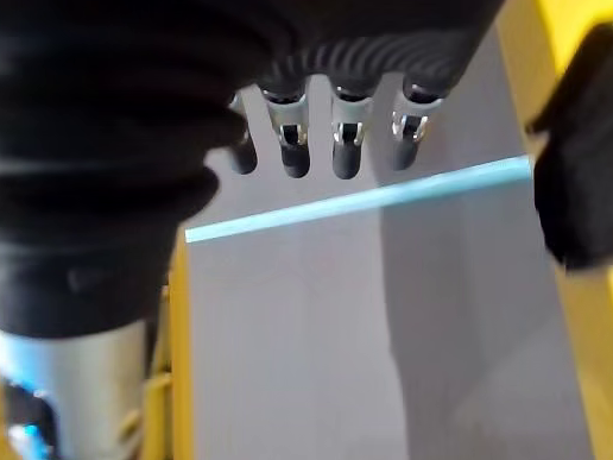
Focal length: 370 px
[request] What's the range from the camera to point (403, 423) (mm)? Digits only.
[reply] 636
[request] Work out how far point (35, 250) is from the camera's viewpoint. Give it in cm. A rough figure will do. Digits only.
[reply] 6
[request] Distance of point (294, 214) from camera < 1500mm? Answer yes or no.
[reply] yes
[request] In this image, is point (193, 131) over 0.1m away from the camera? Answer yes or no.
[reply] no
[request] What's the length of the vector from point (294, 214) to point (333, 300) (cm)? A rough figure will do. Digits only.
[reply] 18
